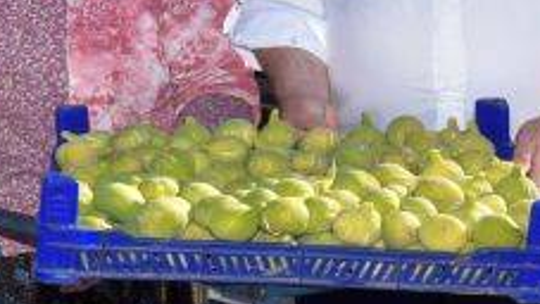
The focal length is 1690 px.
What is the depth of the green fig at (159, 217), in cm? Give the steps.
Opposite edges: (135, 218), (190, 218)
Real span ≈ 6.9 cm
Apparent span = 190 − 135 = 55 px
Distance from the camera = focal length × real span / apparent span = 1690 × 6.9 / 55 = 212.0 cm
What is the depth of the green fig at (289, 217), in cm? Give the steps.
Opposite edges: (262, 217), (310, 217)
Real span ≈ 6.1 cm
Apparent span = 310 − 262 = 48 px
Distance from the camera = focal length × real span / apparent span = 1690 × 6.1 / 48 = 214.8 cm
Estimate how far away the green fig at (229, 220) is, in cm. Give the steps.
Opposite edges: (200, 218), (259, 218)
Real span ≈ 7.5 cm
Apparent span = 259 − 200 = 59 px
Distance from the camera = focal length × real span / apparent span = 1690 × 7.5 / 59 = 214.8 cm
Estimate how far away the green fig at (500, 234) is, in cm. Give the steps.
Opposite edges: (469, 232), (525, 232)
Real span ≈ 6.9 cm
Apparent span = 525 − 469 = 56 px
Distance from the camera = focal length × real span / apparent span = 1690 × 6.9 / 56 = 208.2 cm
